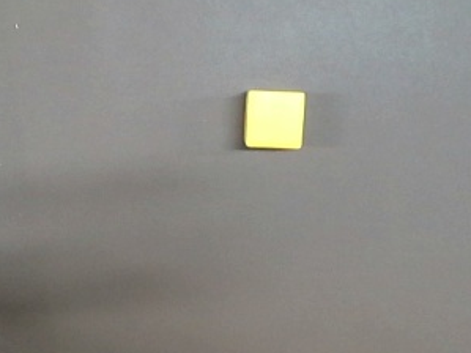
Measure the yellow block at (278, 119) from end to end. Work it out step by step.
True size ~ 5.2 cm
Edge pixels: (244, 118), (303, 121)
Size in the image = sqrt((303 - 244)**2 + (121 - 118)**2) = 59 px
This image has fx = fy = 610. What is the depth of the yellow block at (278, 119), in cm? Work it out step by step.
Distance from the camera = focal length * true size / size in the image = 610 * 5.2 / 59 = 53.8 cm
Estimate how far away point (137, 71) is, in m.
0.58
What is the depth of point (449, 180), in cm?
59.4
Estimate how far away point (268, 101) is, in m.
0.54
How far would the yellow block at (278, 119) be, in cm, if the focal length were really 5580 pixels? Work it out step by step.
Distance from the camera = focal length * true size / size in the image = 5580 * 5.2 / 59 = 491.8 cm
